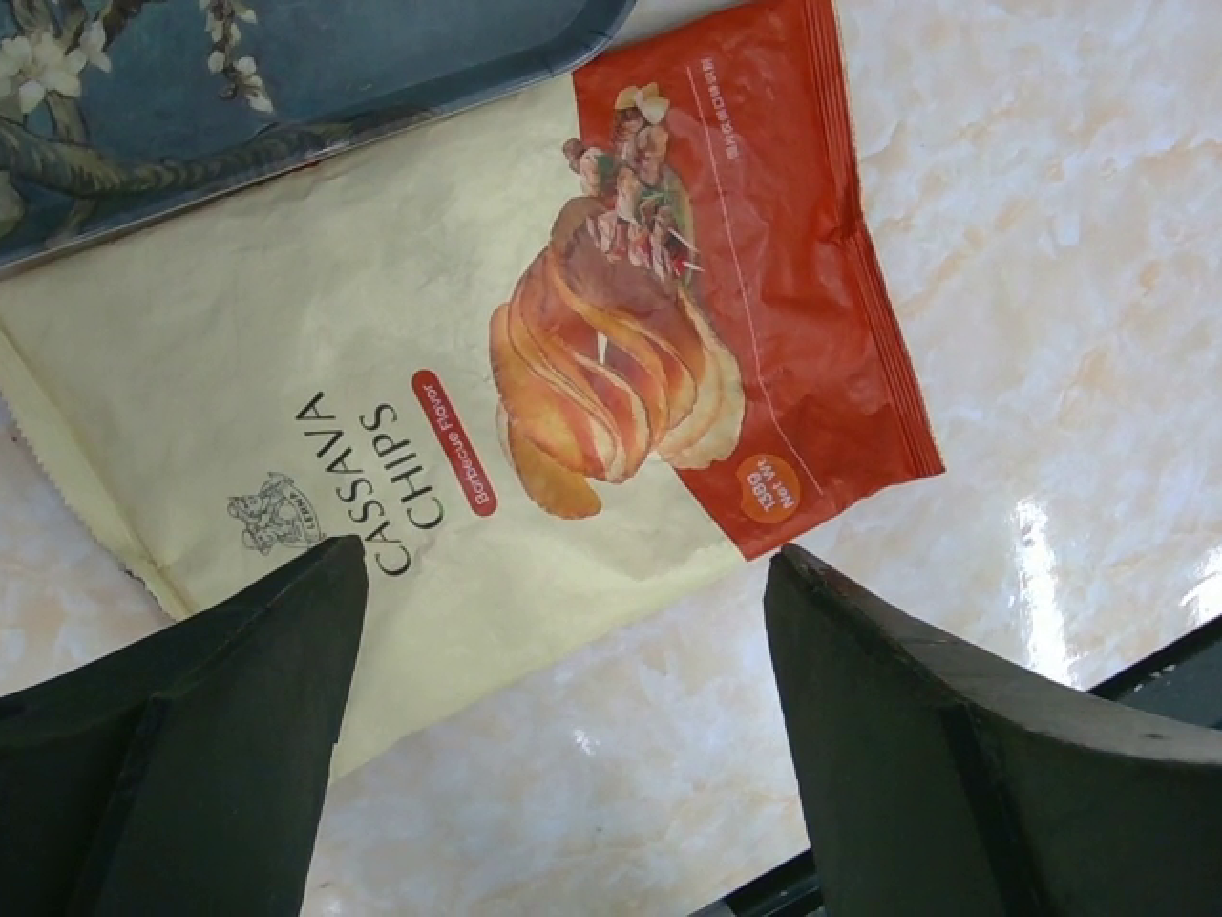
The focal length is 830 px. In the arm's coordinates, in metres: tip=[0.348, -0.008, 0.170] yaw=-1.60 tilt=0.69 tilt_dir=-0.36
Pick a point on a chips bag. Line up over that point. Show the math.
Chips bag: pixel (512, 348)
Spot straight below the gripper: (455, 435)
Offset right in the image: about 0.020 m
Offset up in the image: about 0.028 m
Image right, in the arm's axes = (cos(yaw), sin(yaw)) = (cos(-1.60), sin(-1.60)) = (-0.029, -1.000)
Image up, in the arm's axes = (-sin(yaw), cos(yaw)) = (1.000, -0.029)
Move = offset right * image right + offset up * image up = 0.020 * (-0.029, -1.000) + 0.028 * (1.000, -0.029) = (0.027, -0.021) m
Target = tip + move = (0.348, -0.008) + (0.027, -0.021) = (0.375, -0.029) m
Length of the move = sqrt(0.027^2 + (-0.021)^2) = 0.034 m
Lined up to begin with (within 0.02 m)? 0.034 >= 0.02, so no
